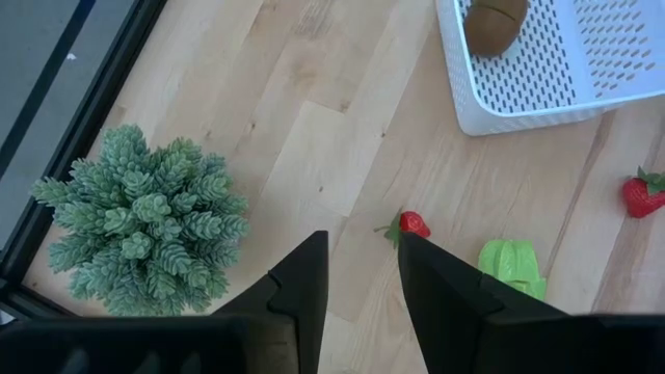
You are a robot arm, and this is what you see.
1. With the origin at the strawberry at <642, 191> and x increasing to the right in the image, is the spiky plant at <149, 209>'s x coordinate positive or negative?
Negative
2. Sliding the camera sideways to centre the strawberry at <642, 191>, which way should it move, left or right?
Right
